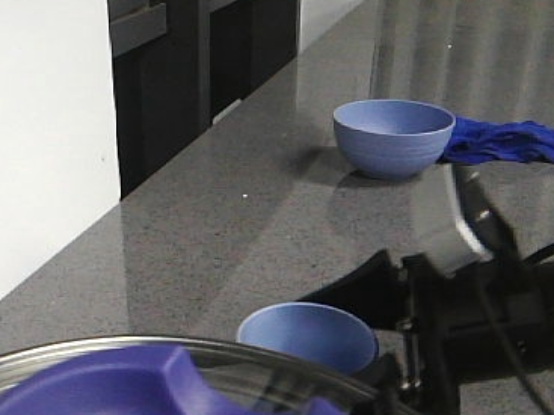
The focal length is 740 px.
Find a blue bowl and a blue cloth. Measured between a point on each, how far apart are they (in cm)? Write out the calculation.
Blue bowl: at (393, 138), depth ≈ 87.6 cm
Blue cloth: at (476, 142), depth ≈ 98.9 cm
Gap in the image plane ≈ 14.3 cm
Depth gap = 98.9 - 87.6 = 11.3 cm
Straight-line distance = √(gap in the image plane² + depth gap²) = √(14.3² + 11.3²) = 18.2 cm
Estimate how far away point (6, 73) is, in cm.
64.9
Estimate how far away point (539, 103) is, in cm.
123.0
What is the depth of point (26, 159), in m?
0.701
